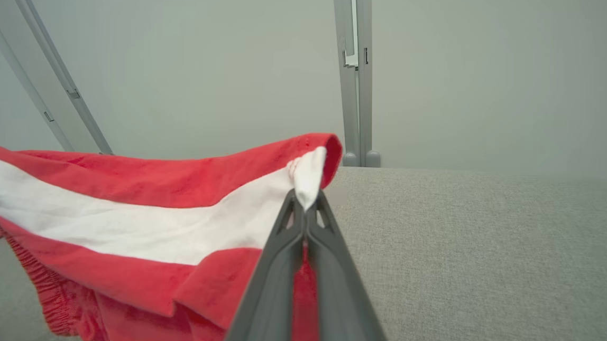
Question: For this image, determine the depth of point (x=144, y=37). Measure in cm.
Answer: It's 64.1 cm away.

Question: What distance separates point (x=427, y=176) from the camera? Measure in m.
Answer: It's 0.352 m away.

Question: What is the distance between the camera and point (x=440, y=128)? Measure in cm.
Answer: Estimated at 59.3 cm.

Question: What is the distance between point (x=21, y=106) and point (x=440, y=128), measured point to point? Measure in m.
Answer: It's about 1.121 m.

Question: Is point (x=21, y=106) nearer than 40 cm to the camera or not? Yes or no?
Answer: no

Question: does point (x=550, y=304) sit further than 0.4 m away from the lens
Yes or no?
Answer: no

